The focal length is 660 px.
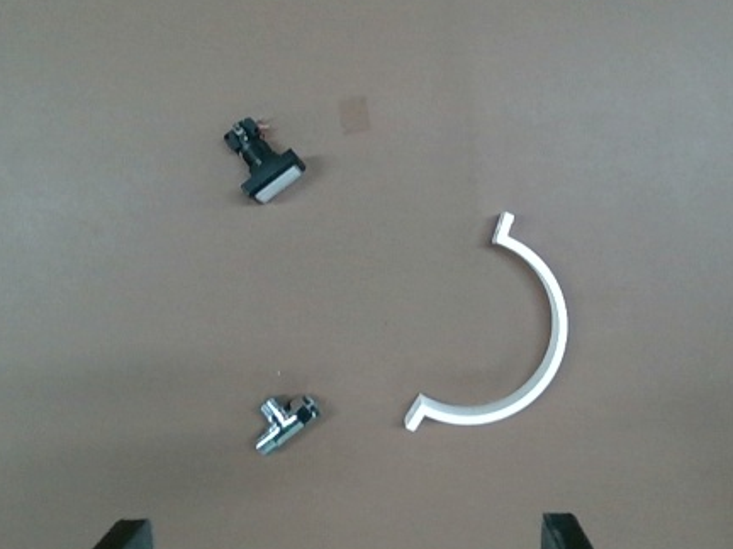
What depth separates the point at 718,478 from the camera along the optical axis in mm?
551

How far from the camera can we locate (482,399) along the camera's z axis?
55.3 cm

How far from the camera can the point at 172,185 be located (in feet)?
1.80

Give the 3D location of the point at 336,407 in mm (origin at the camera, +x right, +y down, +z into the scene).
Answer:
(-25, 113, 557)

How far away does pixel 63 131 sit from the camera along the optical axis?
1.803 feet

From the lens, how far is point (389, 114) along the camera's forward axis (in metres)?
0.54

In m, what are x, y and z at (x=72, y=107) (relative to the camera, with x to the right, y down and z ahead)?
(-0.241, -0.137, 0.548)

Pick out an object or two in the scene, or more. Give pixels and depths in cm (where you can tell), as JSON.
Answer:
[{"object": "black-capped metal button", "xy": [268, 166], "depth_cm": 52.2}, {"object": "white half-ring", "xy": [559, 327]}, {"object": "metal pipe fitting", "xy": [284, 422], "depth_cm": 54.0}]

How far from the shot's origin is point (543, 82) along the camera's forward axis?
535mm

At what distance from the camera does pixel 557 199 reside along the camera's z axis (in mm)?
541

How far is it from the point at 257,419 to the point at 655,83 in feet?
1.42

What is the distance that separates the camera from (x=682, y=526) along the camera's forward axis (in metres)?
0.56

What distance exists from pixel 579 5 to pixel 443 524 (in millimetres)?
449

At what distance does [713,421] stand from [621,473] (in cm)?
9.0

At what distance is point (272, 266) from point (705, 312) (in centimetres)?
36.6
